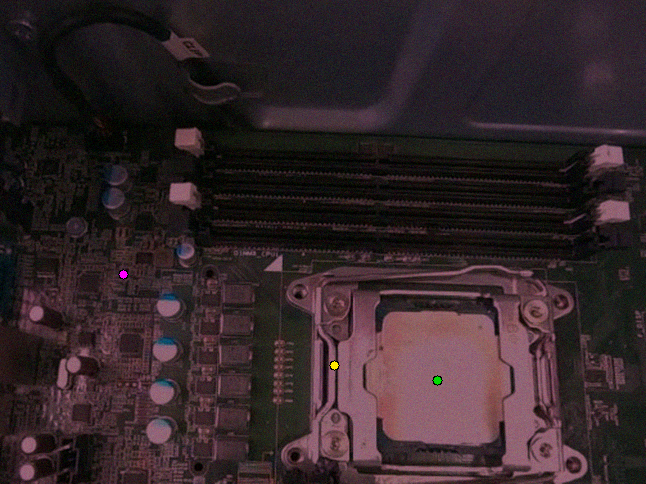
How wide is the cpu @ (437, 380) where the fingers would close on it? Roughly 0.050 m
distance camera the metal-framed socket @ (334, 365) Roughly 0.174 m
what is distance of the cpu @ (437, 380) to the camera Roughly 0.170 m
